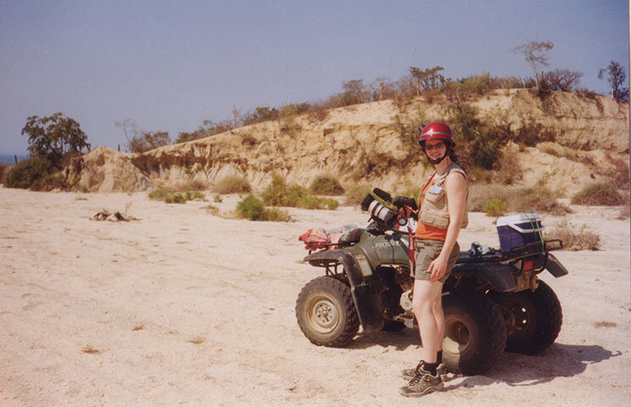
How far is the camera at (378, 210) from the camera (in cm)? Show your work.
Edges: (364, 199), (392, 219)
Actual size: about 29.3 cm
Size in the image = sqrt((392 - 364)^2 + (219 - 199)^2) = 34 px
Focal length: about 520 px
Depth = focal length * actual size / size in the image = 520 * 29.3 / 34 = 448.1 cm
